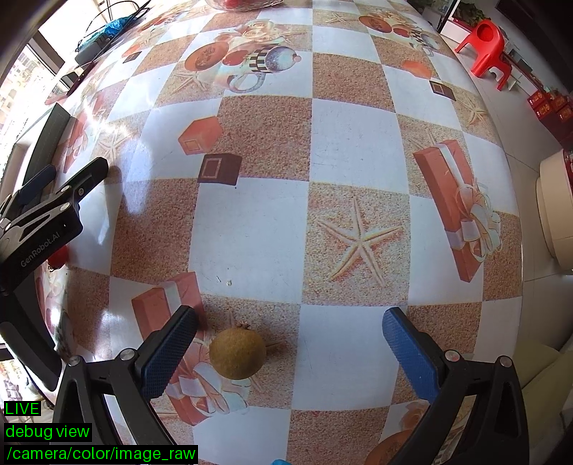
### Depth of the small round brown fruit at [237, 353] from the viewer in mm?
approximately 100 millimeters

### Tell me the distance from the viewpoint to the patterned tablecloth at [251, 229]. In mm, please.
approximately 134 millimeters

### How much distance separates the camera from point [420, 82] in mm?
approximately 151 millimeters

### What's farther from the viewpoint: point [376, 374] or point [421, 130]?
point [421, 130]

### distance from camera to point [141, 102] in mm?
approximately 150 millimeters

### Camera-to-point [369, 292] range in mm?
approximately 128 millimeters

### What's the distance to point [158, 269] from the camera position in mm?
approximately 131 millimeters

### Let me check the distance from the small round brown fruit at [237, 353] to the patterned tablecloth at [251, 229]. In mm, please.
approximately 73 millimeters

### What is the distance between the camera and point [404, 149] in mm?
approximately 141 millimeters

